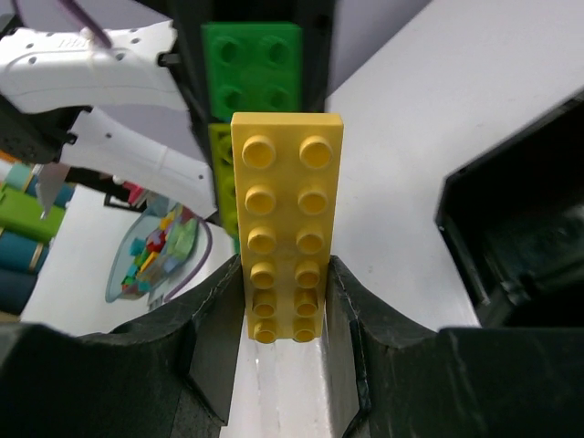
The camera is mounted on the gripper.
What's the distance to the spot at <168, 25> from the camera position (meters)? 0.306 meters
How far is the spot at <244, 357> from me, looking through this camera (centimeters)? 57.1 centimeters
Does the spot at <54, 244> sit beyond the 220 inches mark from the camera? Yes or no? No
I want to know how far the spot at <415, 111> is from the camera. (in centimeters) 50.3 centimeters
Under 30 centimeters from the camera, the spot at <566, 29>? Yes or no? No
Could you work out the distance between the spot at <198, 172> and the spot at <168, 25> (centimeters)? 20.8 centimeters
